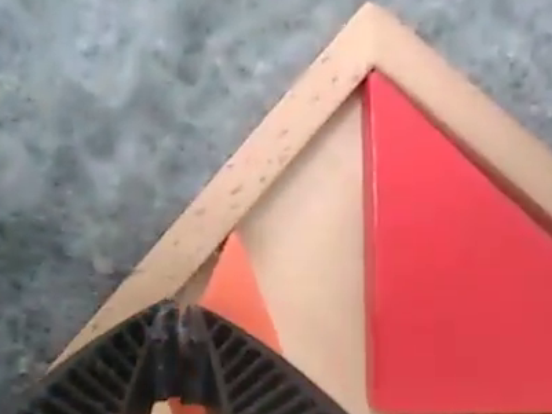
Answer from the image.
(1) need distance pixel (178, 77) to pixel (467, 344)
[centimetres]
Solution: 8.1 cm
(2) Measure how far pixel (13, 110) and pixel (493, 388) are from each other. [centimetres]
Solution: 11.4 cm
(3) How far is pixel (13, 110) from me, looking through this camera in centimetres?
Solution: 12.9 cm
